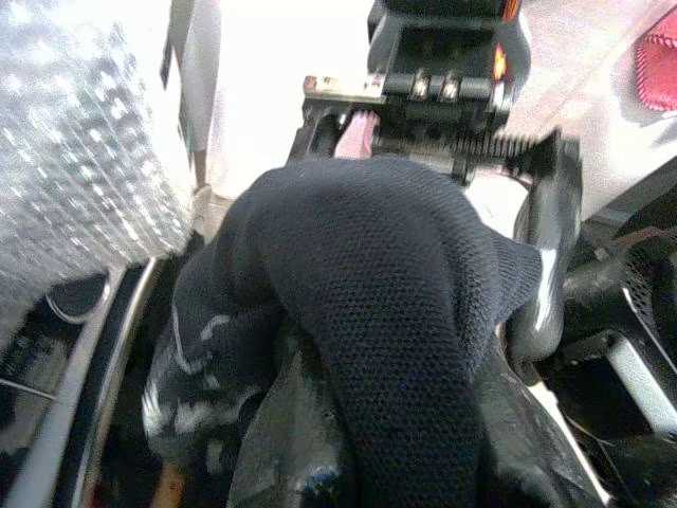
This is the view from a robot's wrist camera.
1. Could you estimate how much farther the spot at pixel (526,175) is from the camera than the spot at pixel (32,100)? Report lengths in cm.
4.5 centimetres
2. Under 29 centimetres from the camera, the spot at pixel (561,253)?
yep
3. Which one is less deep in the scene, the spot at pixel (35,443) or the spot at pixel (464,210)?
the spot at pixel (464,210)
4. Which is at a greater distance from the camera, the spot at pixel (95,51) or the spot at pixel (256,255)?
the spot at pixel (95,51)
